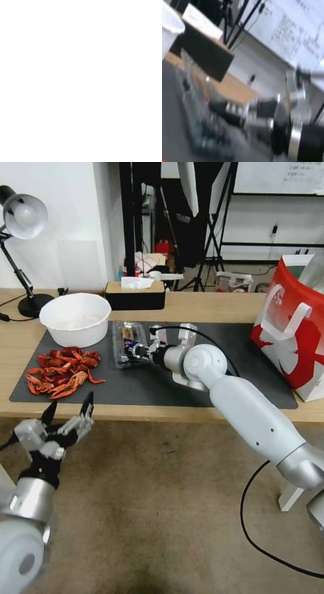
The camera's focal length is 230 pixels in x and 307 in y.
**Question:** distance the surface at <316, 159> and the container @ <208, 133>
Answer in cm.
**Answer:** 15.4 centimeters

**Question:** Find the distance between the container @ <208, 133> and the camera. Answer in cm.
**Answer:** 35.6 centimeters

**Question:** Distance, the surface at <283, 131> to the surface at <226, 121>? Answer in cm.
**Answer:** 8.5 centimeters

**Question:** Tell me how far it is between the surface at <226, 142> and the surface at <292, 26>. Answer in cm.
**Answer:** 253.4 centimeters

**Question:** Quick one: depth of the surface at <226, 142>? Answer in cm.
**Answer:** 37.7 centimeters

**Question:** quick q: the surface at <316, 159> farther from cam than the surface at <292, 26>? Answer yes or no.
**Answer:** no

